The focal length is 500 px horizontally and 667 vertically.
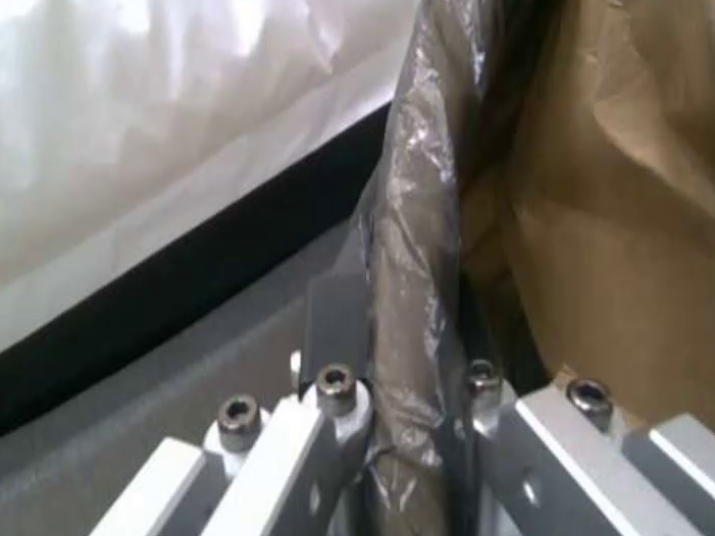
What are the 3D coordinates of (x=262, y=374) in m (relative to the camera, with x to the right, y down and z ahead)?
(-0.097, 0.081, 0.507)

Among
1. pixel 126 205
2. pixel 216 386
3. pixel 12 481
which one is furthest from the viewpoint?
pixel 216 386

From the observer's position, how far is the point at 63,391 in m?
0.417

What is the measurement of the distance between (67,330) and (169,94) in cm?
16.3

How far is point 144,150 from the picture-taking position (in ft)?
1.096

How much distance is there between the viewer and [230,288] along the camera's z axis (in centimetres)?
50.0

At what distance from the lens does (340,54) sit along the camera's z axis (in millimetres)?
407

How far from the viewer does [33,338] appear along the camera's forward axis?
35.2cm

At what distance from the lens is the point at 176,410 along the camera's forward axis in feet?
1.501

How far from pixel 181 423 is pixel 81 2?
28.5 cm

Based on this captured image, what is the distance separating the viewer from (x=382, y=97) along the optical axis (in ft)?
1.473

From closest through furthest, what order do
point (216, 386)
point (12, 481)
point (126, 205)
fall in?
point (126, 205)
point (12, 481)
point (216, 386)

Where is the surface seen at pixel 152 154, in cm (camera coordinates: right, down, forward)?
(-14.3, -5.9, 34.0)

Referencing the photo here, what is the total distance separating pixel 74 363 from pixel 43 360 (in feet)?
0.097

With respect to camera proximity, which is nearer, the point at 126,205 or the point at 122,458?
the point at 126,205

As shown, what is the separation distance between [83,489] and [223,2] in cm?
32.4

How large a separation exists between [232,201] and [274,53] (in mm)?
98

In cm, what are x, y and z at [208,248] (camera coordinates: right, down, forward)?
(-13.0, -1.3, 43.0)

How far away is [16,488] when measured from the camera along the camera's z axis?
0.395 m

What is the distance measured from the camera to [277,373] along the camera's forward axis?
50.7 cm

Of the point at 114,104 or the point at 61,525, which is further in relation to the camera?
the point at 61,525

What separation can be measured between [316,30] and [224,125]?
9.2 cm

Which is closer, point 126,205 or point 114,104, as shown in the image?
point 114,104
